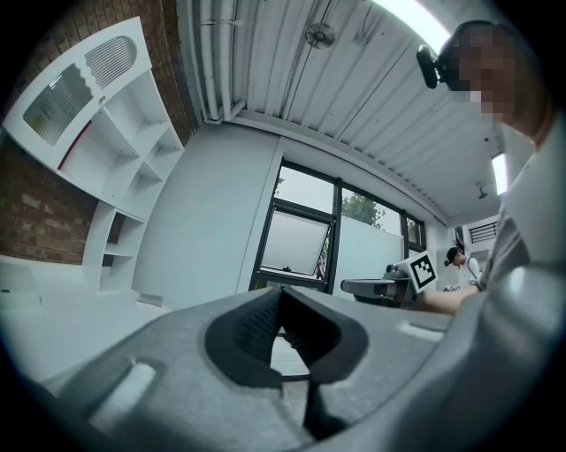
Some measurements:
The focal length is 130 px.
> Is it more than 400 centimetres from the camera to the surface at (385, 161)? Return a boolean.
False
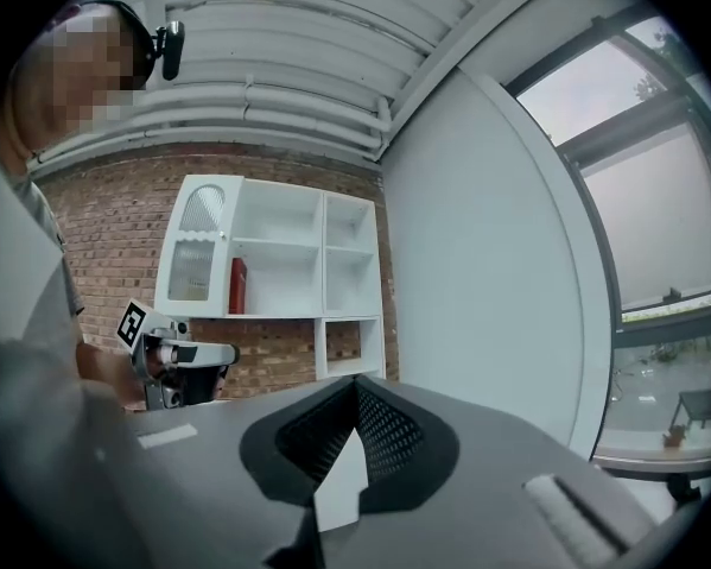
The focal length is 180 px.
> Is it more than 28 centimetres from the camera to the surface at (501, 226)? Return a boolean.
True
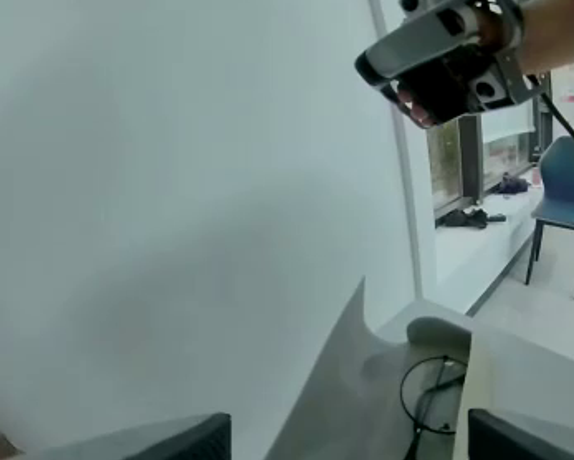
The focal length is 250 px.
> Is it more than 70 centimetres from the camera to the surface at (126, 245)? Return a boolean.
False
